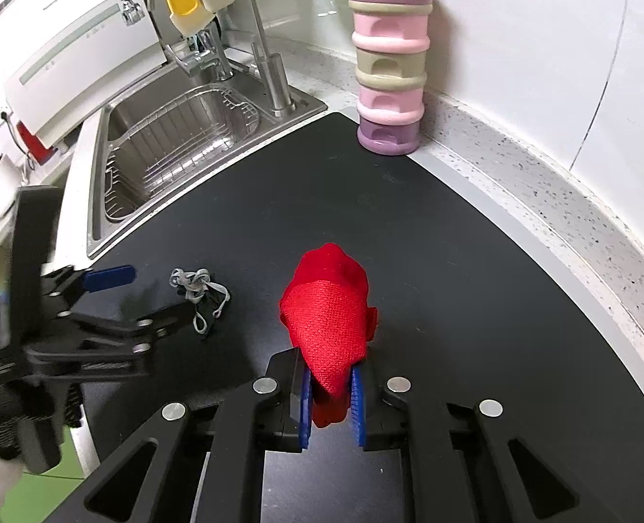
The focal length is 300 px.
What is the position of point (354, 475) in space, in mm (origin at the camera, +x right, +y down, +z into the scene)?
(21, 147, 164)

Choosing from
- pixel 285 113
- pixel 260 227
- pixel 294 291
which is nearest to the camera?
pixel 294 291

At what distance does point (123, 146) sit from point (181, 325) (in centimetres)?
55.2

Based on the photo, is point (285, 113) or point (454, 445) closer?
point (454, 445)

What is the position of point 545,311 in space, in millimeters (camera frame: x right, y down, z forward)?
(187, 43, 195)

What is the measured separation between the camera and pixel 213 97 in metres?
0.529

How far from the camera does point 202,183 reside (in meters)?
0.341

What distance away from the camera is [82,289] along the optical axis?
0.598 feet

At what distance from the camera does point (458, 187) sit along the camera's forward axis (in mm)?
274

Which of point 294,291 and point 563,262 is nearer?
point 294,291

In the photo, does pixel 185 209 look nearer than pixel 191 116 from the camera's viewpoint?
Yes

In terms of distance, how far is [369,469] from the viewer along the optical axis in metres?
0.164

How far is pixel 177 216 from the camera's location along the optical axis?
31.8 centimetres

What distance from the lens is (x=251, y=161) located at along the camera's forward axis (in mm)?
345

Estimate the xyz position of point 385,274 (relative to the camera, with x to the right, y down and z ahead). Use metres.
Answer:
(0.052, 0.011, 0.239)

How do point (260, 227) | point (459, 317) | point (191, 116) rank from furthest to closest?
point (191, 116) > point (260, 227) > point (459, 317)

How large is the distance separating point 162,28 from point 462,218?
116.2 centimetres

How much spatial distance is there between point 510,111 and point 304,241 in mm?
235

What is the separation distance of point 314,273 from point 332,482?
0.531ft

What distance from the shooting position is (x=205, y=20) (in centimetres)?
30.1

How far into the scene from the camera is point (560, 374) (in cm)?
16.5

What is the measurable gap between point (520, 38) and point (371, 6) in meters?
0.128

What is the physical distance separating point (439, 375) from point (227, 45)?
96.7cm
